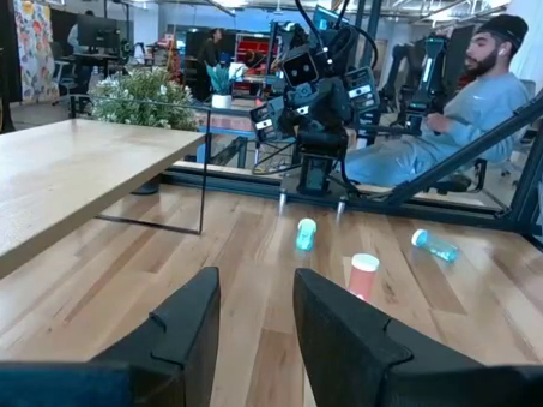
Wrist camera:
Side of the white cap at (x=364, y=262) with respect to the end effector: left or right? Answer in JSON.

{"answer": "right"}

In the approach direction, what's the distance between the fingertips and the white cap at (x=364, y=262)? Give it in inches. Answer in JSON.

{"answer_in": 10.4}

